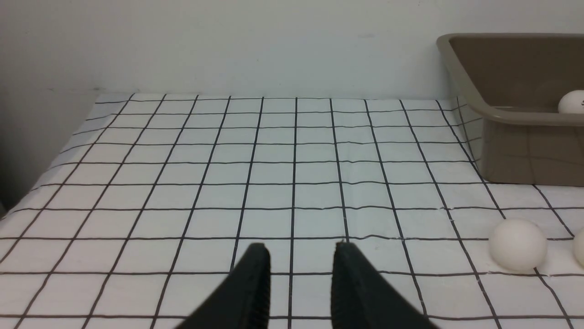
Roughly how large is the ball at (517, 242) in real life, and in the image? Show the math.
Physical size ~ 4.2 cm
Edges: (517, 219), (517, 271)
Size in the image = 271 - 219 = 52 px
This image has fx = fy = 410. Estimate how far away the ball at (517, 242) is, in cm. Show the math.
Depth = focal length * physical size / size in the image = 410 * 4.2 / 52 = 33.1 cm
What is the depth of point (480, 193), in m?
0.403
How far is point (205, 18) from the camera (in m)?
0.535
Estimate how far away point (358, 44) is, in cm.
54.6
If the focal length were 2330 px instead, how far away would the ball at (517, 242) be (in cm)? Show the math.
Depth = focal length * physical size / size in the image = 2330 * 4.2 / 52 = 188.2 cm
